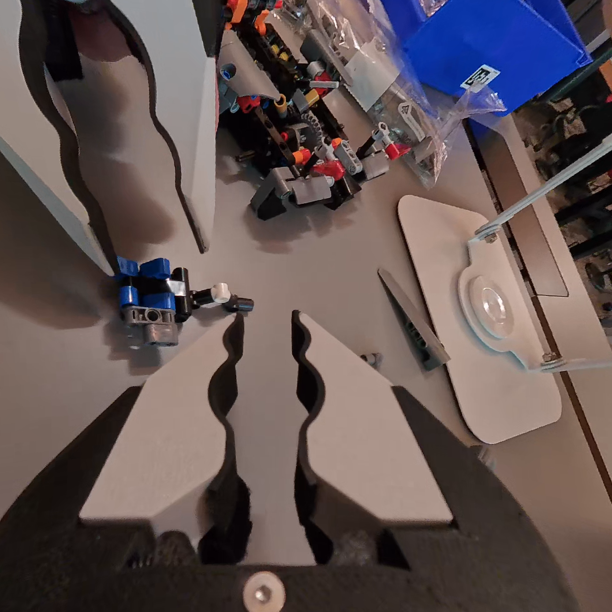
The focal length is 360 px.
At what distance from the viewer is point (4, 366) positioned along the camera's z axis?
126mm

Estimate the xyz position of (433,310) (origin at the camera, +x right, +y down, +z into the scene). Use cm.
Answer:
(10.2, 0.7, 30.9)

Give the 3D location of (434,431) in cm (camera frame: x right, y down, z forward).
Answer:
(2.9, 2.9, 8.2)

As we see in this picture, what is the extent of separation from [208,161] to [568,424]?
1.369ft

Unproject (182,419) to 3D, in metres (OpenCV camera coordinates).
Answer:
(-0.029, 0.027, 0.077)

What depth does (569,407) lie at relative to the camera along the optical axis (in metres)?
0.39

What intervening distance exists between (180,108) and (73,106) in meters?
0.11

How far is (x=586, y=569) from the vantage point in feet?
0.97

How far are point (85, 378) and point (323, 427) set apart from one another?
4.61 inches

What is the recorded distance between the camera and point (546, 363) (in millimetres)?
344

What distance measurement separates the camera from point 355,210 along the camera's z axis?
0.30 m

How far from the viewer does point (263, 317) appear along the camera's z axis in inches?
8.27

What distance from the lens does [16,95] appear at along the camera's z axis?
10.9cm

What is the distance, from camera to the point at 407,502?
6.4 cm

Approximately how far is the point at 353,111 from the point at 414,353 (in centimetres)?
23.4

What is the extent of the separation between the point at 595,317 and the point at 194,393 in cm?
61.2

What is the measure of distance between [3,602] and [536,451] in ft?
1.25

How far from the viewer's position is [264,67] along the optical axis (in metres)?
0.26
